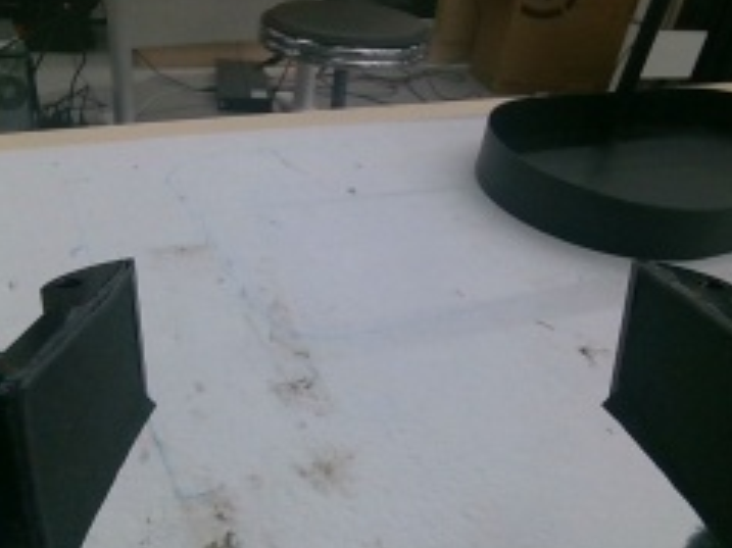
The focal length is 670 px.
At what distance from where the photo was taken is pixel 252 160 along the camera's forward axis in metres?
0.39

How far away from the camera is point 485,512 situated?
7.82 inches

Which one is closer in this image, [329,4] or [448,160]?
[448,160]

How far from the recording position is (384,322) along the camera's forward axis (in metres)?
0.27

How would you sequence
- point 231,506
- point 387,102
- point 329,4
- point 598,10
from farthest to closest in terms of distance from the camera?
point 598,10
point 387,102
point 329,4
point 231,506

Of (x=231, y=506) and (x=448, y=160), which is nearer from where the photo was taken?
(x=231, y=506)

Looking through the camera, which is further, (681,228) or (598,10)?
(598,10)

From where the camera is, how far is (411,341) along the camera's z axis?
0.864ft

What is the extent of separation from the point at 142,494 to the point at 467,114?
0.41 metres

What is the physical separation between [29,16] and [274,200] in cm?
252.5

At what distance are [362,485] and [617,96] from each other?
378 mm

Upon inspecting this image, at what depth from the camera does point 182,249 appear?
0.975 ft

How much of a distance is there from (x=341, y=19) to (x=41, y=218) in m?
1.04

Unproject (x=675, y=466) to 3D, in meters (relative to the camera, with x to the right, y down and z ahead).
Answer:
(0.043, 0.027, 0.095)

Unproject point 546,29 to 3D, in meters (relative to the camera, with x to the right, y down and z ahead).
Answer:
(0.686, -0.938, 2.621)

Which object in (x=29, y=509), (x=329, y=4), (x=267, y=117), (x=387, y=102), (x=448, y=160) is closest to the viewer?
(x=29, y=509)

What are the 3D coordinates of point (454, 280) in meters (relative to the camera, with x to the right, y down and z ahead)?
(0.040, 0.003, 0.306)

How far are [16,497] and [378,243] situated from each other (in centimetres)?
26.2

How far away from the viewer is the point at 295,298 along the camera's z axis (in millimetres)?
277

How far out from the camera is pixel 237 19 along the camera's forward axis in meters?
1.83

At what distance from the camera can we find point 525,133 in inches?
17.51

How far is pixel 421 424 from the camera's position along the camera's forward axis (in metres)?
0.23

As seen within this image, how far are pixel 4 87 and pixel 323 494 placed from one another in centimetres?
153.4
